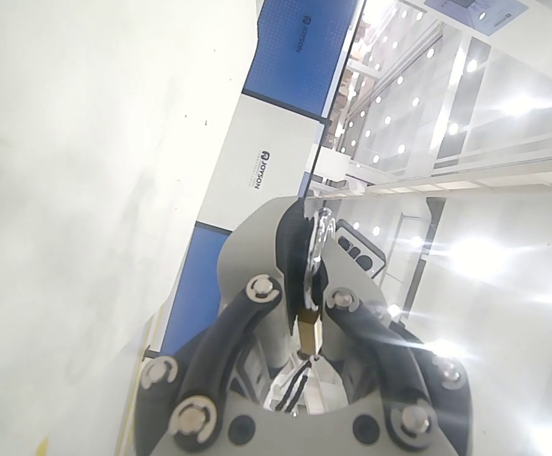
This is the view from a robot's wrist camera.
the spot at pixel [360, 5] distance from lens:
3.03m.
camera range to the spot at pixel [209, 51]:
0.38m.
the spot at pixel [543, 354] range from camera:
3.31m.
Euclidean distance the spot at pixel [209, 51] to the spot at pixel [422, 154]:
7.30m.
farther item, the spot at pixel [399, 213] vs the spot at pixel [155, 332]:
The spot at pixel [399, 213].
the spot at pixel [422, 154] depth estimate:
6.59m.
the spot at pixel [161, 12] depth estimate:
0.23m.
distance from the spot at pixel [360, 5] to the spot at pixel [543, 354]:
4.81m.
